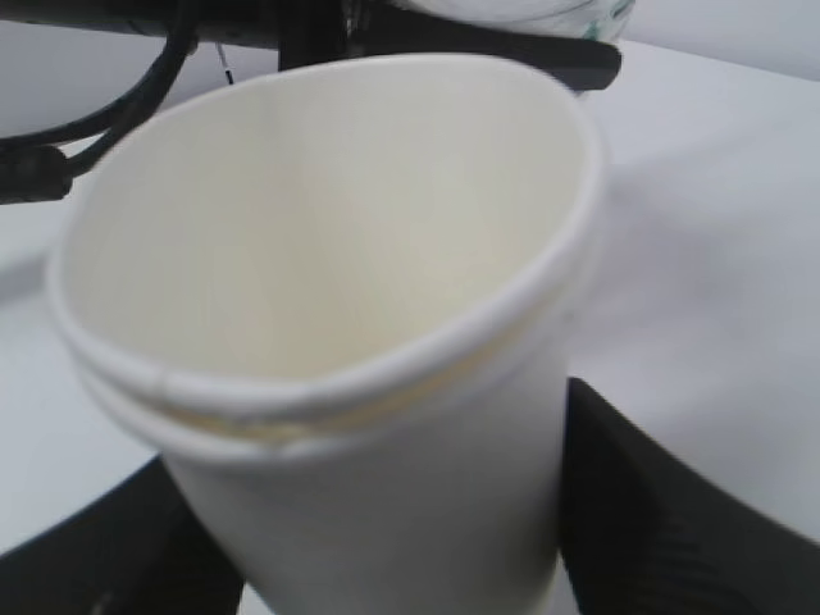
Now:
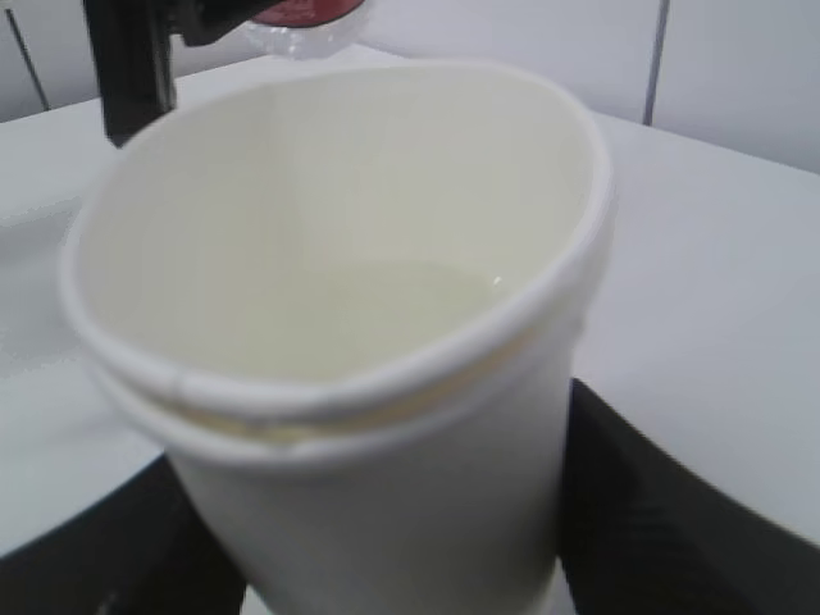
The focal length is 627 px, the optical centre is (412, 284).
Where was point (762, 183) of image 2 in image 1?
out of view
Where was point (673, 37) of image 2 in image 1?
out of view
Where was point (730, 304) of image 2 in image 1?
out of view
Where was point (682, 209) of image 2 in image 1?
out of view
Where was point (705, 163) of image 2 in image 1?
out of view
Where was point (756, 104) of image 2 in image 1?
out of view
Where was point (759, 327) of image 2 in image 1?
out of view
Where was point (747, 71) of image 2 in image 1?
out of view
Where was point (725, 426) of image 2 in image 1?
out of view
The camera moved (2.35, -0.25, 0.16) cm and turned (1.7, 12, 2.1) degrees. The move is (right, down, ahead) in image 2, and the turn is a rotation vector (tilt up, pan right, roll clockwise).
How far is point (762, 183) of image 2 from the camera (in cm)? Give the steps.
In image 1: out of view, so can't triangulate
Estimated depth ≈ 34.2 cm
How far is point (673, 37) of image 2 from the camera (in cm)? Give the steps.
In image 1: out of view, so can't triangulate
Estimated depth ≈ 40.0 cm
